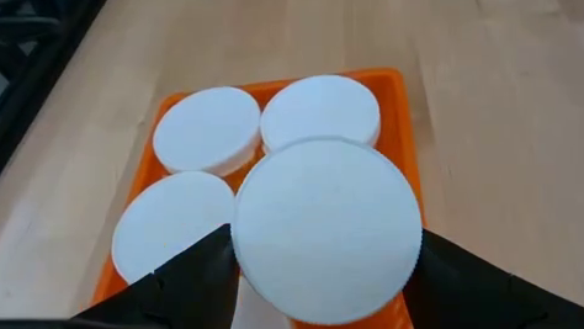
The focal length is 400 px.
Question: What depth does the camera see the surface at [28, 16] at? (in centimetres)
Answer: 33.4 cm

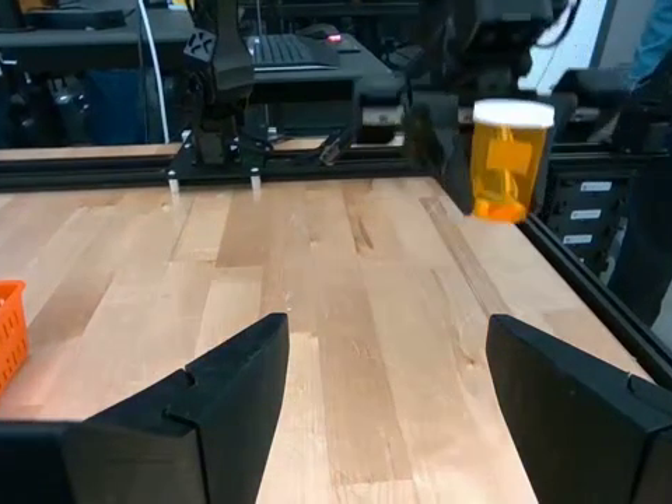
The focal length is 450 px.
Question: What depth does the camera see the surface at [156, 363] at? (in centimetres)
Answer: 33.0 cm

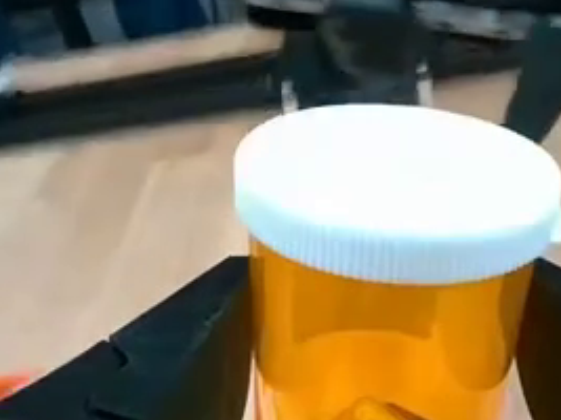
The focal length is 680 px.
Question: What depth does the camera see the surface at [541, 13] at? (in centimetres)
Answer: 21.3 cm

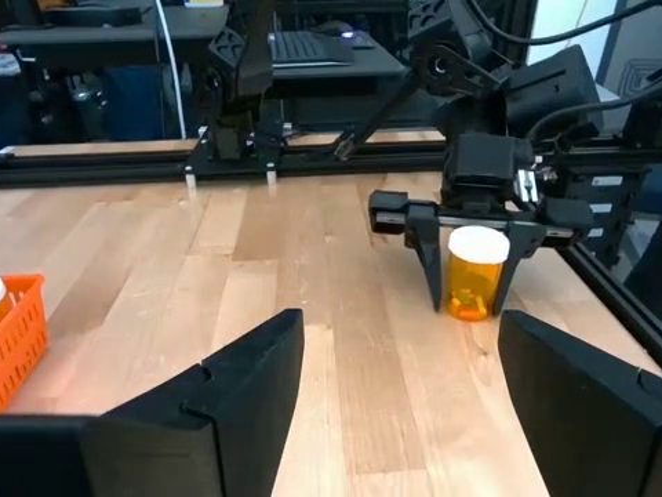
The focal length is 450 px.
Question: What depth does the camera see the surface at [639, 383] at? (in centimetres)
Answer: 6.6 cm

